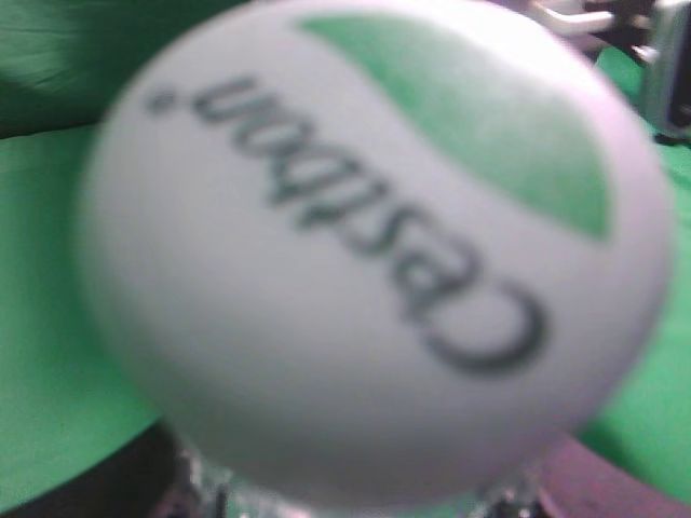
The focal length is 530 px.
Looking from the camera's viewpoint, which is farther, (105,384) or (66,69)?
(66,69)

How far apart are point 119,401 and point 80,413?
28mm

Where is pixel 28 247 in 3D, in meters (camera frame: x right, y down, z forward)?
(-0.302, 0.006, 0.510)

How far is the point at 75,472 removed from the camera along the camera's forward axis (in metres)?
0.383

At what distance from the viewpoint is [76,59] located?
23.61 inches

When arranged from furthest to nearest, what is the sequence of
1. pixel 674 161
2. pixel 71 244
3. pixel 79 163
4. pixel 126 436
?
pixel 674 161 → pixel 79 163 → pixel 71 244 → pixel 126 436

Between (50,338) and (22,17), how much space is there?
340mm

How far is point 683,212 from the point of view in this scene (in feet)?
2.125

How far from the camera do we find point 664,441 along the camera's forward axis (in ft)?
1.463

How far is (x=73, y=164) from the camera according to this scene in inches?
23.30

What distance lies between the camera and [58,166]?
0.587 metres

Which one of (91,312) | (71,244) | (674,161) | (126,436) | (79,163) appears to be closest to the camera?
(126,436)

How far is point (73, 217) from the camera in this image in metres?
0.542

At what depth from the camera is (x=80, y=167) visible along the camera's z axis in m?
0.590

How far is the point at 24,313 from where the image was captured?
463 mm

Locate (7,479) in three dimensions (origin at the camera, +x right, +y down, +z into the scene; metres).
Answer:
(-0.238, 0.167, 0.375)

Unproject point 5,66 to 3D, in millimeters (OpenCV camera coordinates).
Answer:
(-359, -185, 567)

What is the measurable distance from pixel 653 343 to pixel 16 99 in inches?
27.99

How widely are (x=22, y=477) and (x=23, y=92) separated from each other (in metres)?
0.415

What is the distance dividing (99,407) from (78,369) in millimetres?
41

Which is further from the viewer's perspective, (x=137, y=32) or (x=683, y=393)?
(x=137, y=32)

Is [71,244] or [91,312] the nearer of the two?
[91,312]

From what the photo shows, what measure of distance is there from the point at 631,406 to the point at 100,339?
1.507 feet
